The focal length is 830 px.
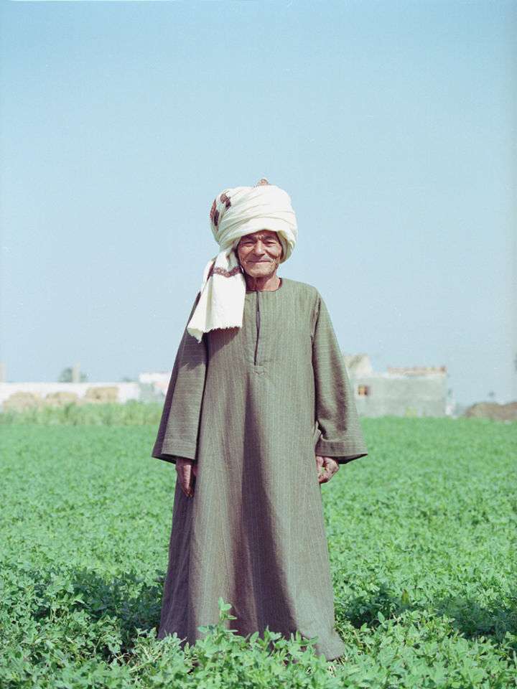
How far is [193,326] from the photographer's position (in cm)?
374

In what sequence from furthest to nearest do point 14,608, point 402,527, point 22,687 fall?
point 402,527 → point 14,608 → point 22,687

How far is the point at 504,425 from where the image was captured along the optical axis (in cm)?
2333

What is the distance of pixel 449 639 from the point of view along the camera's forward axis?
375cm

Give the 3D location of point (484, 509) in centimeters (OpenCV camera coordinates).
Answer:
(217, 159, 793)

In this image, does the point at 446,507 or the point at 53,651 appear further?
the point at 446,507

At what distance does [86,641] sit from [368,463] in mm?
8360

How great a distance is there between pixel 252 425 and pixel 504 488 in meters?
6.34

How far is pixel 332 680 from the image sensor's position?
305 centimetres

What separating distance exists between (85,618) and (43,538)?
2.23 metres

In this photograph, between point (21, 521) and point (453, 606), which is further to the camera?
point (21, 521)

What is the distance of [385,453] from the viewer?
44.0 feet

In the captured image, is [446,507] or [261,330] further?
[446,507]

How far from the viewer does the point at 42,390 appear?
5350cm

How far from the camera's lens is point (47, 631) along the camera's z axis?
3.89 meters

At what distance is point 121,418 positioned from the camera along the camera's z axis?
2461 centimetres

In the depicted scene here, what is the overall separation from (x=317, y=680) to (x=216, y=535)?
861mm

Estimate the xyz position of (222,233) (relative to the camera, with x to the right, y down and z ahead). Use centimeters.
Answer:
(-17, -52, 386)

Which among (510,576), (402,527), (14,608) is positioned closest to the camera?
(14,608)

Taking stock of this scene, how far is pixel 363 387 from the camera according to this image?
4962 cm

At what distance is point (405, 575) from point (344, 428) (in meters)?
1.38

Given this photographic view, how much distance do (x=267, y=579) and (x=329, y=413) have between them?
806mm

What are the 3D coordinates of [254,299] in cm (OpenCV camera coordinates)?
(-2, -21, 384)
